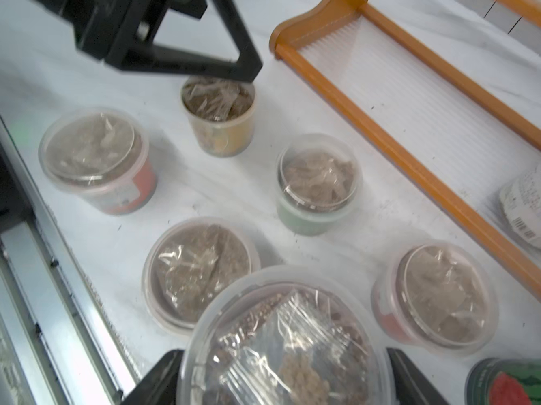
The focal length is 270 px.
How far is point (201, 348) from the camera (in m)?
0.088
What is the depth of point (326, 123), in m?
0.352
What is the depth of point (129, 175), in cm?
22.6
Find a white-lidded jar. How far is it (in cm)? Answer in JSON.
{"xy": [93, 151], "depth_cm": 22.7}
